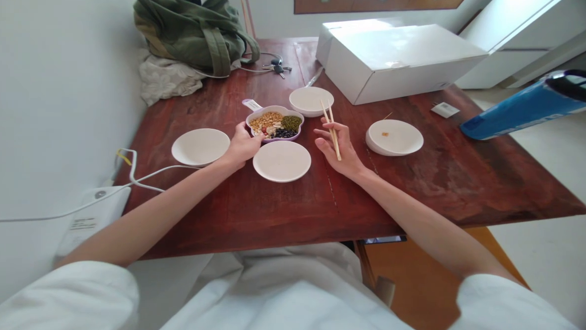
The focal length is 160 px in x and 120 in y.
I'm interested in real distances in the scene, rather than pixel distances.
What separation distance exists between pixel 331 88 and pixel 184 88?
462 millimetres

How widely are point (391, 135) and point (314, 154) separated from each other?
179 mm

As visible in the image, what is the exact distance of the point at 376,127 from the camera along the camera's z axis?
0.354 m

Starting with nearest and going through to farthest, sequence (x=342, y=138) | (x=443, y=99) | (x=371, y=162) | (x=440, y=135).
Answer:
(x=342, y=138) → (x=371, y=162) → (x=440, y=135) → (x=443, y=99)

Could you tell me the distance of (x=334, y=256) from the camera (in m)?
0.418

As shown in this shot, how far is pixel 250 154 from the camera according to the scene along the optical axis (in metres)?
0.301

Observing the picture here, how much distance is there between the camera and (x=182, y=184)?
0.257 meters

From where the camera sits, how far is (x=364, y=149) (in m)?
0.400

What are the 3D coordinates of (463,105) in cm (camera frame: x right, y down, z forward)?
(53.0, -24.4, 47.7)

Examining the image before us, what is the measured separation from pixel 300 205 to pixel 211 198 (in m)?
0.192

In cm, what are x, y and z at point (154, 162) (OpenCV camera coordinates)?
(-33.4, -0.7, 37.7)

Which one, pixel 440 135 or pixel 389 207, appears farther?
pixel 440 135

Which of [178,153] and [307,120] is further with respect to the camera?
[307,120]

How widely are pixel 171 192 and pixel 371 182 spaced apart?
13.69 inches

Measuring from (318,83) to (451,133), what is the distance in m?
0.439

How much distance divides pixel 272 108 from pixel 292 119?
0.078 m

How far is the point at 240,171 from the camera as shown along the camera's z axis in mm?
366

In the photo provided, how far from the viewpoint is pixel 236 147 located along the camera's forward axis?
0.290m

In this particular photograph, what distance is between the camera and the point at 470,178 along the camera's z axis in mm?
375

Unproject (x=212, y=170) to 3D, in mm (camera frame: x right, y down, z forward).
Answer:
(-136, 12, 265)

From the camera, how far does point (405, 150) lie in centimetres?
33.6

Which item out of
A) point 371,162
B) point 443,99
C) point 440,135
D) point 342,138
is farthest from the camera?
point 443,99

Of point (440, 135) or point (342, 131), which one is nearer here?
point (342, 131)
